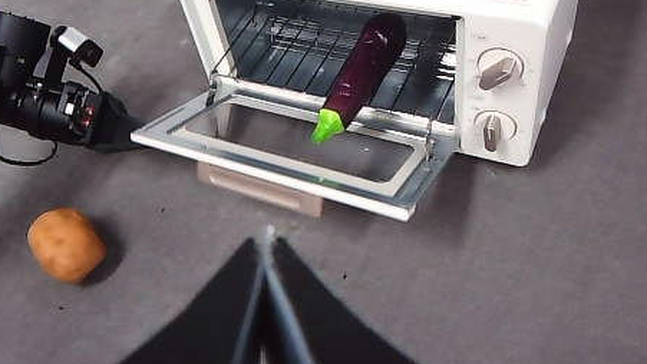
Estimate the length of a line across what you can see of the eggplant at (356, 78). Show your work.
Physical size ≈ 4.2 cm
Edges: (340, 69), (377, 90)
Apparent size = sqrt((377 - 340)^2 + (90 - 69)^2) = 43 px
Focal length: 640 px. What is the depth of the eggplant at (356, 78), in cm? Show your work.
Depth = focal length * physical size / apparent size = 640 * 4.2 / 43 = 62.5 cm
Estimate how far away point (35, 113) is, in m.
0.662
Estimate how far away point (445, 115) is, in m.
0.670
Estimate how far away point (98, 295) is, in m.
0.641
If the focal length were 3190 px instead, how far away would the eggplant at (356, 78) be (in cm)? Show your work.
Depth = focal length * physical size / apparent size = 3190 * 4.2 / 43 = 311.6 cm
